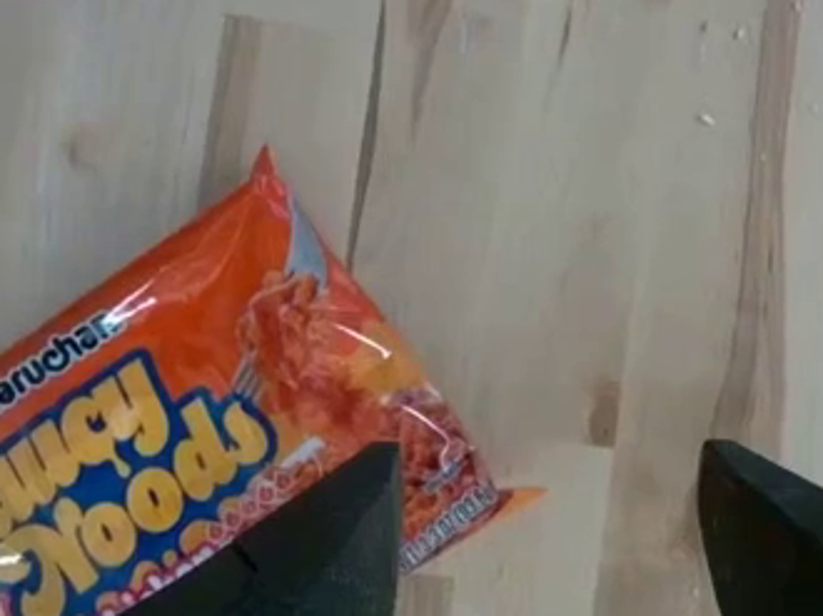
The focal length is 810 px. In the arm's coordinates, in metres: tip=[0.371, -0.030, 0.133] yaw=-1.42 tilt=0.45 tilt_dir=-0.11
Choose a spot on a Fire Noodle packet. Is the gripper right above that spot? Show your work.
Fire Noodle packet: pixel (63, 485)
Going straight down, the gripper lands at: (483, 451)
Offset right in the picture ≈ -0.101 m
Offset up in the picture ≈ -0.007 m
Picture right, in the arm's axes = (cos(yaw), sin(yaw)) = (cos(-1.42), sin(-1.42)) = (0.150, -0.989)
Picture up, in the arm's axes = (-sin(yaw), cos(yaw)) = (0.989, 0.150)
Move = offset right * picture right + offset up * picture up = -0.101 * (0.150, -0.989) + (-0.007) * (0.989, 0.150) = (-0.022, 0.099) m
Target = tip + move = (0.371, -0.030) + (-0.022, 0.099) = (0.349, 0.069) m
Length of the move = sqrt((-0.022)^2 + 0.099^2) = 0.101 m
Lined up (within 0.02 m)? 0.101 >= 0.02, so no
